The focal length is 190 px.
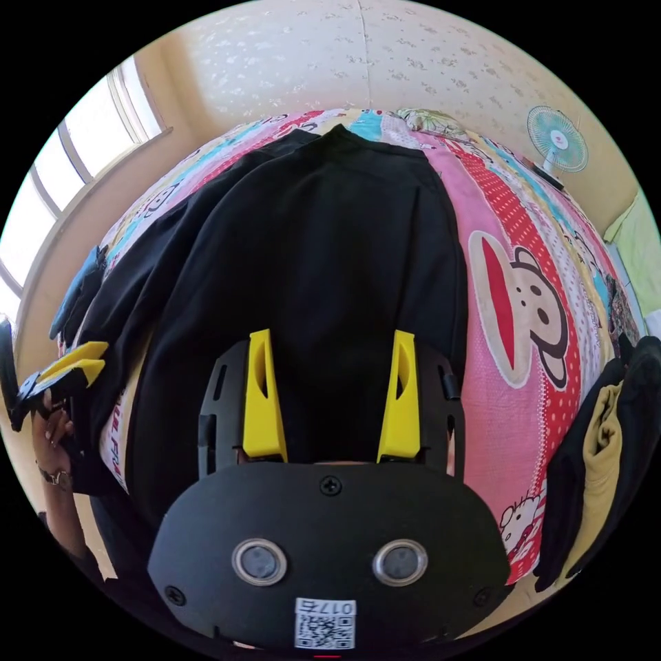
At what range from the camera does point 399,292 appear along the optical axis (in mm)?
150

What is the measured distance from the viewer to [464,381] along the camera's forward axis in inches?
4.84

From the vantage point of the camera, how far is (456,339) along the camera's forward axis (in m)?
0.131

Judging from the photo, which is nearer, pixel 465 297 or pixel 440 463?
pixel 440 463

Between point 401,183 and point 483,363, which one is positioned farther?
point 401,183

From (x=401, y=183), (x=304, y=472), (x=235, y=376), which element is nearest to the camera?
(x=304, y=472)

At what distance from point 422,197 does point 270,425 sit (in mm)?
287

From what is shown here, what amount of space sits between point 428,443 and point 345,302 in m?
0.107

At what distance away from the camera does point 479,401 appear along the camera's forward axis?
0.377ft

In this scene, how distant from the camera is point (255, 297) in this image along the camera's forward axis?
0.140 meters

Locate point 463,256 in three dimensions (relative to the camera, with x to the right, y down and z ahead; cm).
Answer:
(14.0, -8.4, 16.1)

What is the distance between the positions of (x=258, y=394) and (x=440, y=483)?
0.075m

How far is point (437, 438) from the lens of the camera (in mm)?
61

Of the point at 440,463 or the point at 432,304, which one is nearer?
the point at 440,463

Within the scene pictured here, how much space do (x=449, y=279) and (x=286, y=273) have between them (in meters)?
0.143

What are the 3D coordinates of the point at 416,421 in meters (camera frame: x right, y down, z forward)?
(0.035, 0.032, 0.067)

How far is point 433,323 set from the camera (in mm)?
139

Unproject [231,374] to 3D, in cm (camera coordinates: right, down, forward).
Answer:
(-4.6, 1.7, 8.6)

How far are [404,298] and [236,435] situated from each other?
0.485ft

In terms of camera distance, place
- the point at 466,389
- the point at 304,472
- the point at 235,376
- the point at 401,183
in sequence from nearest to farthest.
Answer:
the point at 304,472 → the point at 235,376 → the point at 466,389 → the point at 401,183

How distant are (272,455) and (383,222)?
0.214m

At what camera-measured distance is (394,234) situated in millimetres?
169

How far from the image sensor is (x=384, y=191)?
0.646ft
